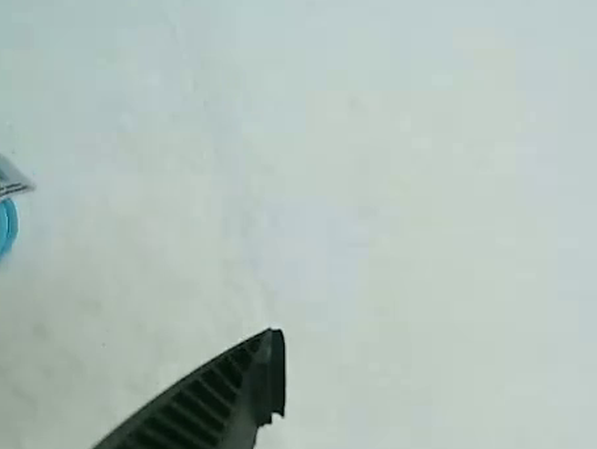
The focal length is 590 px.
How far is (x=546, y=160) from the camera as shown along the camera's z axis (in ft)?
1.23

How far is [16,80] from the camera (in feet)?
1.18

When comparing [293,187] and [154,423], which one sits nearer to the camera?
[154,423]

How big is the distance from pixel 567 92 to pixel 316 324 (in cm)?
22.2

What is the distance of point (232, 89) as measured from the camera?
1.217 ft

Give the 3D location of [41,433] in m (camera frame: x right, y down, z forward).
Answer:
(-0.135, 0.110, 0.308)

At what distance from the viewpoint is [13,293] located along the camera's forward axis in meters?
0.33

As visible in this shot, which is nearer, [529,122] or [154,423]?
[154,423]

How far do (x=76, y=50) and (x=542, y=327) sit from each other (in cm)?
32.4

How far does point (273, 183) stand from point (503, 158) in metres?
0.14

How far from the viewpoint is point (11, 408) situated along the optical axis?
1.019 feet

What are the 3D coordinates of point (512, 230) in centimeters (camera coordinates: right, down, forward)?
(12.9, 0.4, 36.1)

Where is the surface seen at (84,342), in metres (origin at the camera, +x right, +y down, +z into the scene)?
(-0.117, 0.064, 0.323)

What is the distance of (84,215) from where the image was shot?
1.122ft

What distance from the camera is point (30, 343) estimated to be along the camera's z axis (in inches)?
12.62

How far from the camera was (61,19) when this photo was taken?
0.37m

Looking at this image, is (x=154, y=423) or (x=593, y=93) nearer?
(x=154, y=423)

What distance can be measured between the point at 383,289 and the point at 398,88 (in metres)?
0.13

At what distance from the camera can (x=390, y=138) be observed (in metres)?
0.37

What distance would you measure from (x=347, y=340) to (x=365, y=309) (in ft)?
0.07

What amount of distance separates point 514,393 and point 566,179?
0.14m
